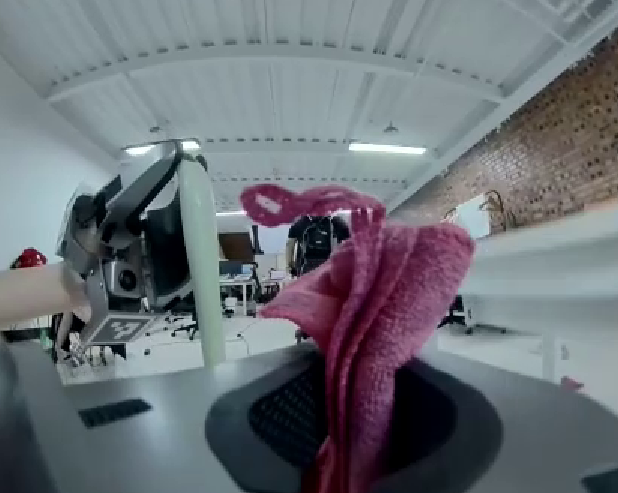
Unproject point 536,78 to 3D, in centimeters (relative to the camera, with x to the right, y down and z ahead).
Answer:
(236.3, -182.4, 128.4)

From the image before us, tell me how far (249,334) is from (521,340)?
127.78 inches

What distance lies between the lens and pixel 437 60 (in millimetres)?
1734

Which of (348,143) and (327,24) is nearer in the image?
(327,24)

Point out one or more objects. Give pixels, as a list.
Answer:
- cloth (371, 294)

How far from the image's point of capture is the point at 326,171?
4655 millimetres

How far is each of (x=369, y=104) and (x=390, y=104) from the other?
28.7 centimetres

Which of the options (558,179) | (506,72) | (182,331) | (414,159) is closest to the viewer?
(558,179)

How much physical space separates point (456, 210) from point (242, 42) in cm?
319.0

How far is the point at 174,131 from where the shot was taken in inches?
124.45

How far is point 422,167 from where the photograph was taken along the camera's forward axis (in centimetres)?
410.0

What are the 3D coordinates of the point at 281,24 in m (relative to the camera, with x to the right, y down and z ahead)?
(-0.355, -2.014, 1.569)

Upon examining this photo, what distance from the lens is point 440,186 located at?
351.0 cm

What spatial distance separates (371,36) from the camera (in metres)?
1.615

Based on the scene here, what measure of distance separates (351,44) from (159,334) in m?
4.415

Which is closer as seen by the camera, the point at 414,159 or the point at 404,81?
the point at 404,81

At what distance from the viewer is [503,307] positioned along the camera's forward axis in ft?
0.897

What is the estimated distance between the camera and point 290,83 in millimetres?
2323
